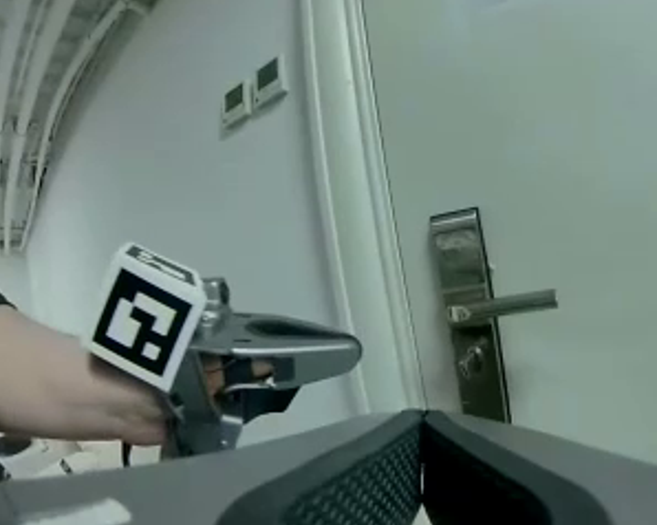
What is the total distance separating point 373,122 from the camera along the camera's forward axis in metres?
0.501

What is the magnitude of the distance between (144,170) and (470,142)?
1053 mm

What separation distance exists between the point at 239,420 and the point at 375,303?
28.8 centimetres

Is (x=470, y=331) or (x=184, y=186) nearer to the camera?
(x=470, y=331)

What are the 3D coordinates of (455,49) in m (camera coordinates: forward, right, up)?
(0.404, 0.165, 0.310)

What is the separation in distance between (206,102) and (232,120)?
155 mm

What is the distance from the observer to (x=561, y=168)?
0.328 m

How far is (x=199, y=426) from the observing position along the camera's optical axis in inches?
9.26

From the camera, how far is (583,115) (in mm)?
302

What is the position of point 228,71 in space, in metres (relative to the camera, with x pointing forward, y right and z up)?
(0.755, -0.259, 0.443)

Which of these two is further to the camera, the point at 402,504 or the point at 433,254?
the point at 433,254

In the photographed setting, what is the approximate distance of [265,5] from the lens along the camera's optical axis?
668 millimetres

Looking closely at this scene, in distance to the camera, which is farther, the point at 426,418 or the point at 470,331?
the point at 470,331

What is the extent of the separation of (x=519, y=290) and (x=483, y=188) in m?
0.144

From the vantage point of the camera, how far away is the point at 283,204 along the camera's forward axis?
0.637 m

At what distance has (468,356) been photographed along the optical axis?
1.384 feet

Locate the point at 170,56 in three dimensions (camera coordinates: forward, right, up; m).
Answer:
(0.982, -0.538, 0.635)

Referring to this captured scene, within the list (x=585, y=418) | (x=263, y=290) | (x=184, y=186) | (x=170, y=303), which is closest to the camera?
(x=170, y=303)

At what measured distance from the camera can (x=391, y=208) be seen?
49.4 cm

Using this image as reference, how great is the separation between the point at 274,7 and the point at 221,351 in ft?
2.427

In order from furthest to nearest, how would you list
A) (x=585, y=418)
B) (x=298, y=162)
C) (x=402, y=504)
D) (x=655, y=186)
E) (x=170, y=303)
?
(x=298, y=162), (x=585, y=418), (x=655, y=186), (x=170, y=303), (x=402, y=504)

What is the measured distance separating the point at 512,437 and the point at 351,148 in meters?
0.493

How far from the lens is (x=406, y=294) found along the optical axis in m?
0.488
